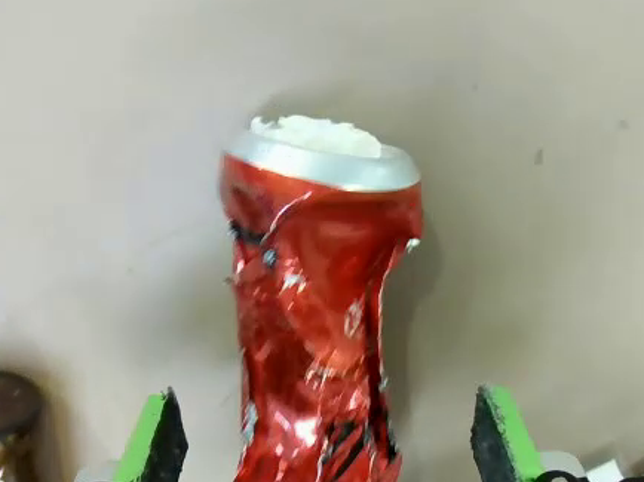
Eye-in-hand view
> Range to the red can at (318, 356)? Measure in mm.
141 millimeters.
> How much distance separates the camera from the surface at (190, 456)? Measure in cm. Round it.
20 centimeters.
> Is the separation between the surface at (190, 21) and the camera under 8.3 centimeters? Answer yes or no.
No.
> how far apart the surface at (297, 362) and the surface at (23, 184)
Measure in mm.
121 millimeters.
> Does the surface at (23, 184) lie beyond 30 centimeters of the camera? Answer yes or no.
No.
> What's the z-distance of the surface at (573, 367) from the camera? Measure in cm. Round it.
19 centimeters.
